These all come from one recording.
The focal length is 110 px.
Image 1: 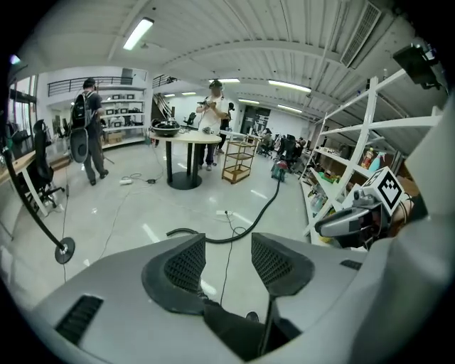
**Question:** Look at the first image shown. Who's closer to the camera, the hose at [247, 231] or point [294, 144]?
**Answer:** hose at [247, 231]

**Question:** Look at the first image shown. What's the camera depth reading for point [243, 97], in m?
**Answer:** 5.31

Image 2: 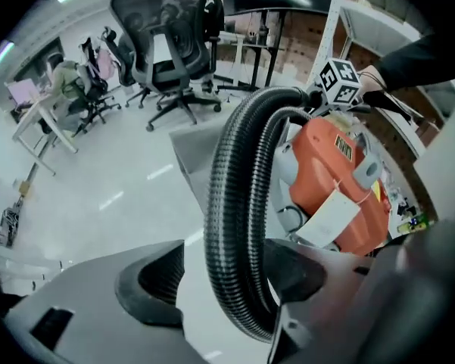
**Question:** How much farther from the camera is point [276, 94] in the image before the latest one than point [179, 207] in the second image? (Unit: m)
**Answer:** 3.44

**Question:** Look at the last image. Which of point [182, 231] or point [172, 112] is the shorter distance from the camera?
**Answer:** point [182, 231]

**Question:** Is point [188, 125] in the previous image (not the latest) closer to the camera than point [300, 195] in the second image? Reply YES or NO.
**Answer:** NO

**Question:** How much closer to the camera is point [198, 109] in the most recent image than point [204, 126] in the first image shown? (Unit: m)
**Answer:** 0.75

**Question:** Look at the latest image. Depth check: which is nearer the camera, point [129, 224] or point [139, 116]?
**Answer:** point [129, 224]

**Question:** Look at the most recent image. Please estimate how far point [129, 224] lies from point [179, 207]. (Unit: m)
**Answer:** 0.29

